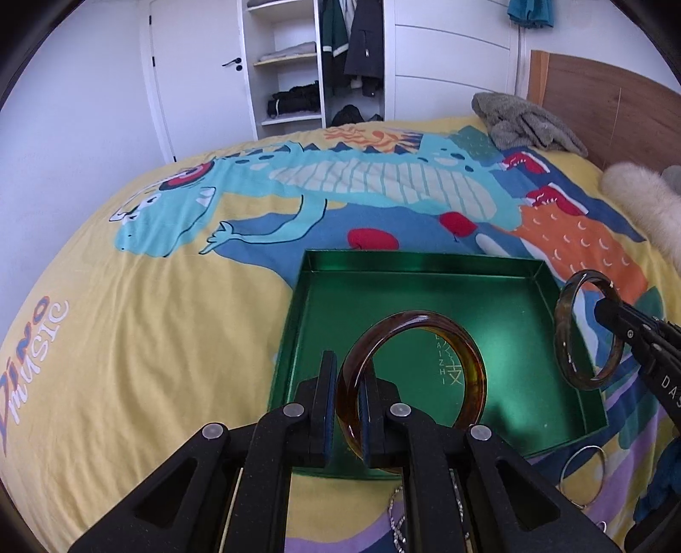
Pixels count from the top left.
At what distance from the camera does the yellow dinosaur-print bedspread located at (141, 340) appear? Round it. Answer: 24cm
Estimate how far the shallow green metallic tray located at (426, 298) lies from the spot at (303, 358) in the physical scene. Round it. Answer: 14cm
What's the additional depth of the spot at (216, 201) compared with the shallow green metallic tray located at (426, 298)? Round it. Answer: 18cm
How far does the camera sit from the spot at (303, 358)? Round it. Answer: 23cm
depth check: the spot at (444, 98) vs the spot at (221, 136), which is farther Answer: The spot at (221, 136)
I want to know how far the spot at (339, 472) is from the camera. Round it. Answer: 16cm
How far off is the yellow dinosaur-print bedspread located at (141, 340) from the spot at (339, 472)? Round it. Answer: 27cm
